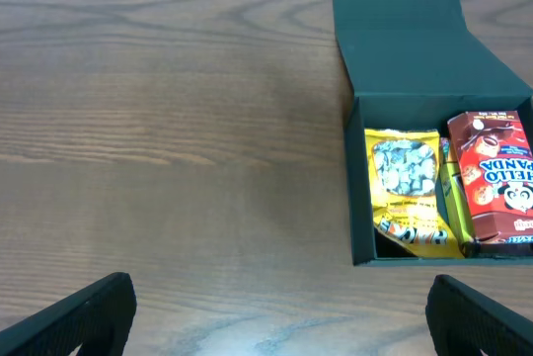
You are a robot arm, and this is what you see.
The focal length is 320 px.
**how much left or right till im lined up with the red biscuit carton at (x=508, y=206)
A. left by 23 cm
B. right by 23 cm**
B

**Is the fingertip distance to the yellow candy bag at (x=404, y=152) shorter than 20 cm?
A. Yes
B. No**
B

**How far does the arm still need to advance before the fingertips are even with the red biscuit carton?
A. 20 cm
B. 9 cm**
A

